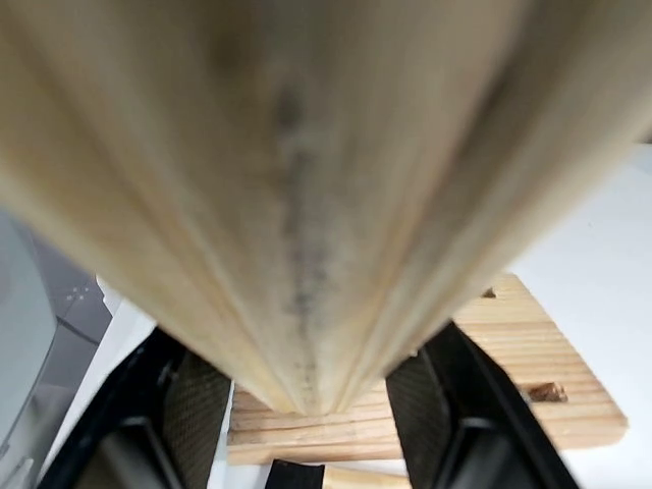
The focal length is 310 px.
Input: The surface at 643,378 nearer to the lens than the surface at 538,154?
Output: no
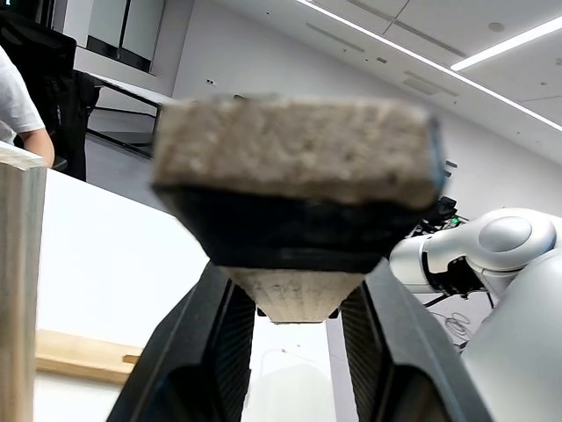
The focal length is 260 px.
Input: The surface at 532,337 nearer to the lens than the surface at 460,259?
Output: yes
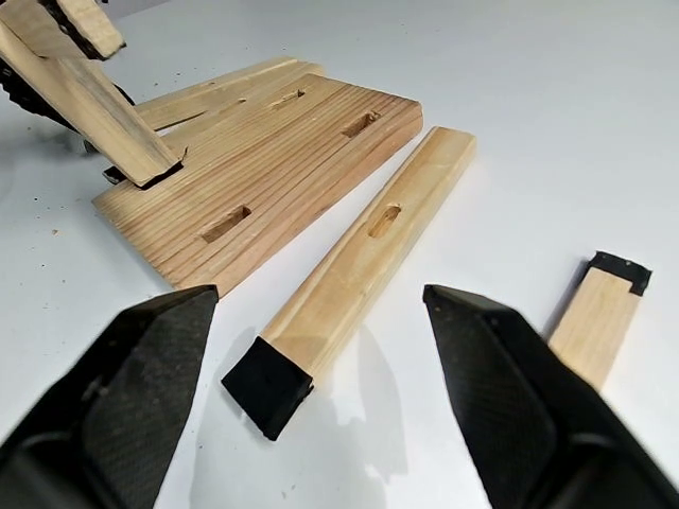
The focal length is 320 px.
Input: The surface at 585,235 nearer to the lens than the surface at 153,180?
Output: yes
